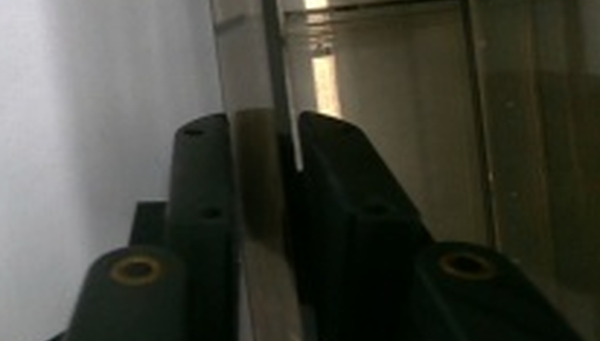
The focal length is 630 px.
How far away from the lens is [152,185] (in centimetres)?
11.1

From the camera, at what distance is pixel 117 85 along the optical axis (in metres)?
0.11

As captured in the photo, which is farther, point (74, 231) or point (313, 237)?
point (74, 231)

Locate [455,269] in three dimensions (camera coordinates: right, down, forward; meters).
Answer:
(0.016, 0.011, 0.073)

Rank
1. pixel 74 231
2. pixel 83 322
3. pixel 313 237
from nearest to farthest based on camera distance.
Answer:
pixel 83 322
pixel 313 237
pixel 74 231

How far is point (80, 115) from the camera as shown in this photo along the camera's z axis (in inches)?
4.11

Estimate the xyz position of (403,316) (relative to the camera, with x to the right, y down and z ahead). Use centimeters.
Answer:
(1.2, 1.7, 7.8)

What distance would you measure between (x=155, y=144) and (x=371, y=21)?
4.3 cm

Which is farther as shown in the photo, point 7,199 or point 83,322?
point 7,199

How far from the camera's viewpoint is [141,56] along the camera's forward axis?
107mm

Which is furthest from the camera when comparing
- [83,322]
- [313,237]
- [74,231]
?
[74,231]

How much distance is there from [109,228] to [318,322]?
0.144 feet

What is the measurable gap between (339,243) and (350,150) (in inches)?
0.63

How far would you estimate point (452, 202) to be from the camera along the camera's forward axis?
0.12m

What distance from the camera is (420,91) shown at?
0.379 feet

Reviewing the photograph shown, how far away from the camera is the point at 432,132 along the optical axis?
0.12 metres

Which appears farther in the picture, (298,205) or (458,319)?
(298,205)

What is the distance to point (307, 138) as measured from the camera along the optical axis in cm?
9.1

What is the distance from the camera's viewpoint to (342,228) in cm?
7.6

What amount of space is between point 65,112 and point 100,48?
0.041ft

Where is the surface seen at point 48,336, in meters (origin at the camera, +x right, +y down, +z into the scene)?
(-0.044, 0.029, 0.107)

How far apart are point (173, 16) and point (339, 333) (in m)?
0.06
